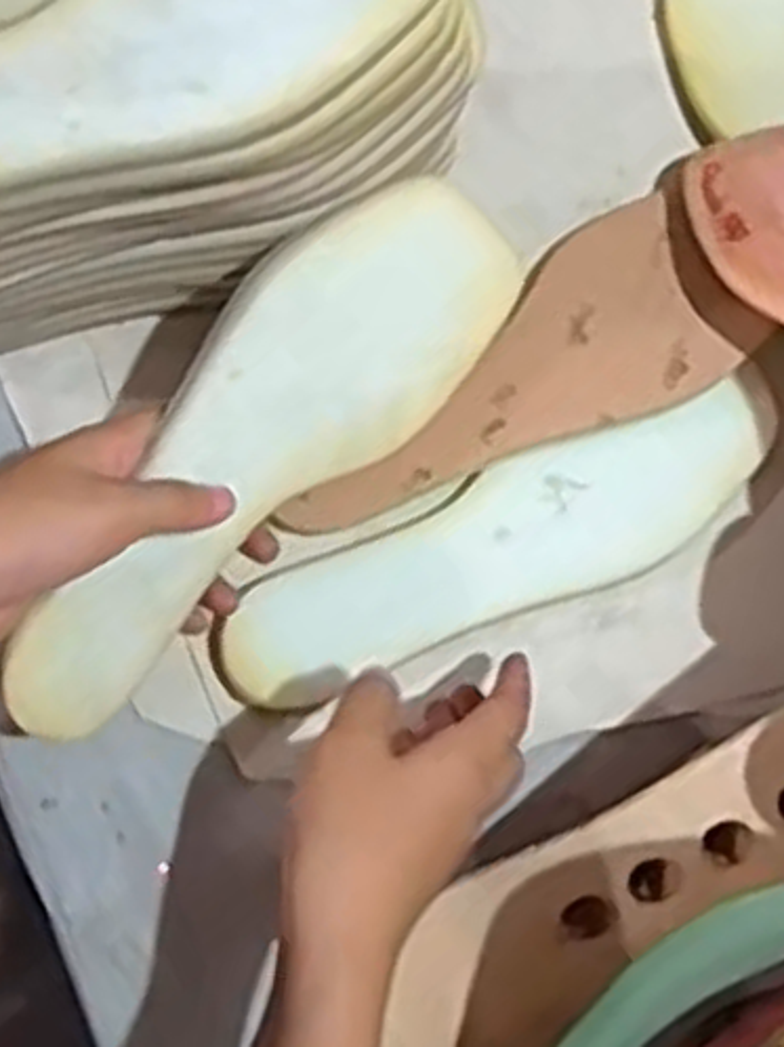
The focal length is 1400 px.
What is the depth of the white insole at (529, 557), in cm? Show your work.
Edges: (216, 663), (776, 430)
Actual size ≈ 23.8 cm
Size in pixels = √((776 - 216)² + (663 - 430)²) = 607 px
Distance = focal length × actual size / size in pixels = 1400 × 23.8 / 607 = 54.9 cm
